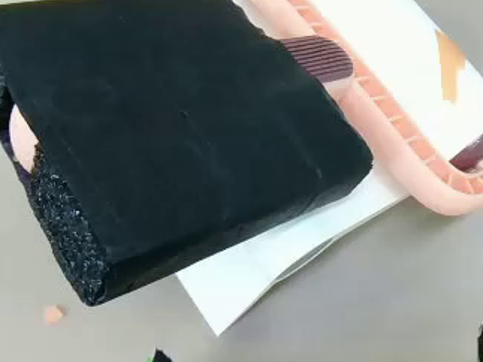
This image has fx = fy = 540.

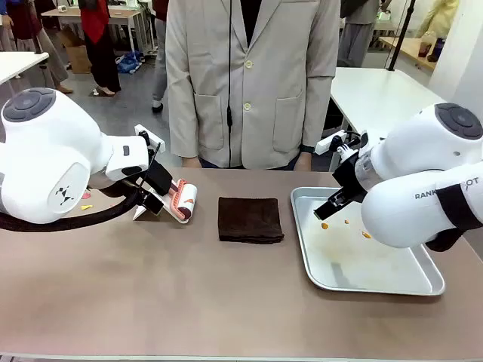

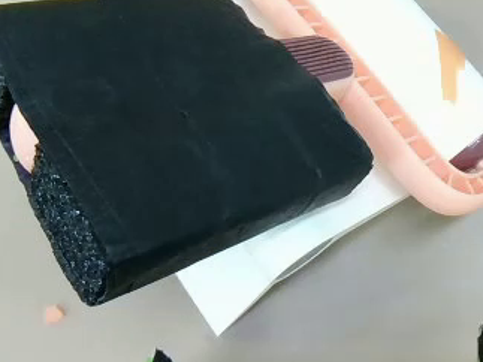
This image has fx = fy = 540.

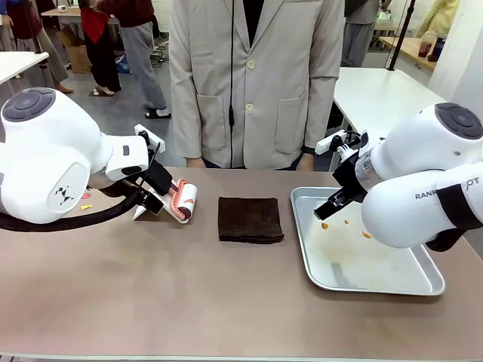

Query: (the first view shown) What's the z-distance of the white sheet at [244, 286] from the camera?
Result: Close to 20.2 cm.
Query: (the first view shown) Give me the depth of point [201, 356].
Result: 24.4 cm.
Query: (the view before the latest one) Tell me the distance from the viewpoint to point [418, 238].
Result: 22.9 cm, roughly.
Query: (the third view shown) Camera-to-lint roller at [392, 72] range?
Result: It's about 18.4 cm away.
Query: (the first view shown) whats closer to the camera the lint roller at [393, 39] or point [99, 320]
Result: The nearer one is the lint roller at [393, 39].
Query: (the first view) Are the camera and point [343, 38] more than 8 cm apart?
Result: yep
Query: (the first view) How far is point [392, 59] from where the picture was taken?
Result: I'd estimate 18.5 cm.
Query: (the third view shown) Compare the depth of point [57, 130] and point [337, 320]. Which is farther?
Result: Point [337, 320] lies farther out.
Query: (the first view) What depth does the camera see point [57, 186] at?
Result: Maybe 10.2 cm.
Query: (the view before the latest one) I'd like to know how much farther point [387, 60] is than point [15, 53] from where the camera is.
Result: 7.4 cm more distance.
